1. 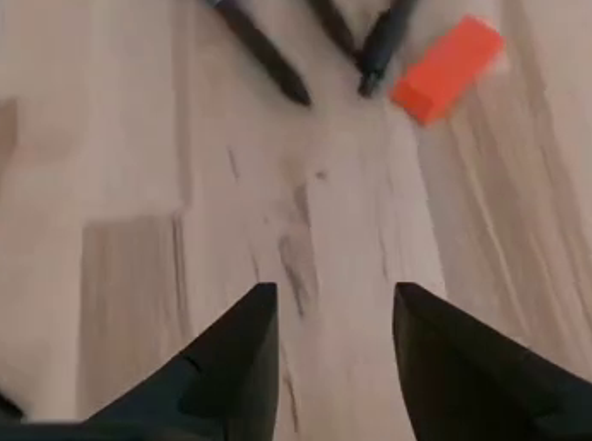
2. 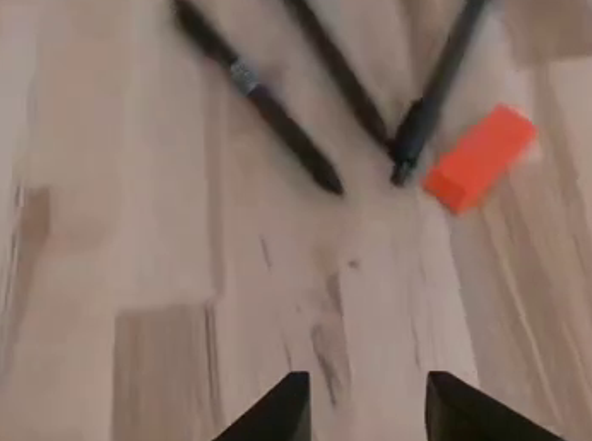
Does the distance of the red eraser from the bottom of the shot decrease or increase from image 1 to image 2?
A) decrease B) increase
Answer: A
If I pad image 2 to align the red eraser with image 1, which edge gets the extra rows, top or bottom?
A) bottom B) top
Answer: A
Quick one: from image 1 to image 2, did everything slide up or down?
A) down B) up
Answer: A
